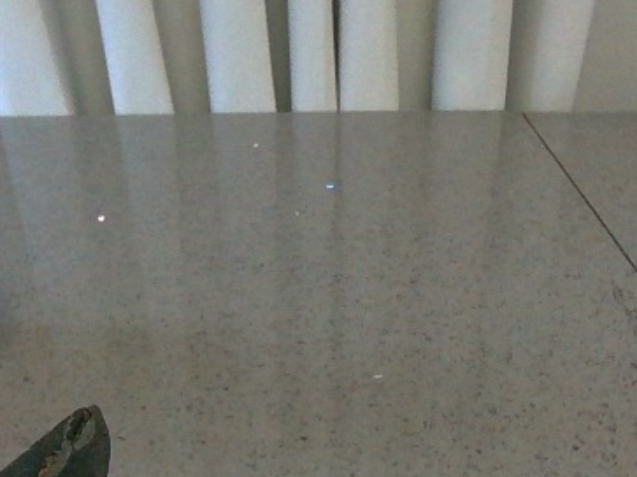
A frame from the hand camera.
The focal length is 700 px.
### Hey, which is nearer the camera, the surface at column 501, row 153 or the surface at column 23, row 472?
surface at column 23, row 472

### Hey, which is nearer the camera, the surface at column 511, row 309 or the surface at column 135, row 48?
surface at column 511, row 309

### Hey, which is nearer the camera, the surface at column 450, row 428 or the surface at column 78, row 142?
surface at column 450, row 428

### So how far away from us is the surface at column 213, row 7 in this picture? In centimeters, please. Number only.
67.3

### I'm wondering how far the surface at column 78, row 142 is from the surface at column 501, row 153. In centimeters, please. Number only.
38.2

